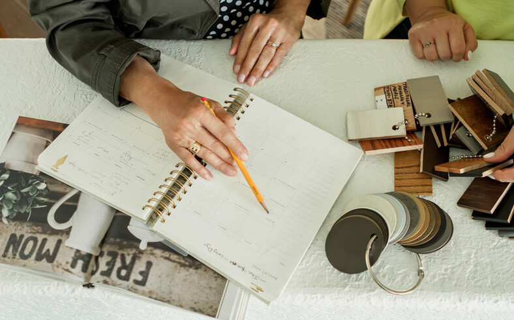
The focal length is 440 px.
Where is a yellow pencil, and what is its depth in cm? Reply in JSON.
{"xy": [243, 168], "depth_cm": 57.7}
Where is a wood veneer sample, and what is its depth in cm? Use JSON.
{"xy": [391, 145], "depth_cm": 61.5}
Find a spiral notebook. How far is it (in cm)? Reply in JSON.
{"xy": [224, 200], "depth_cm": 57.9}
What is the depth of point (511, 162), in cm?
58.1
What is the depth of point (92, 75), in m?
0.63
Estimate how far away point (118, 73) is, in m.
0.62
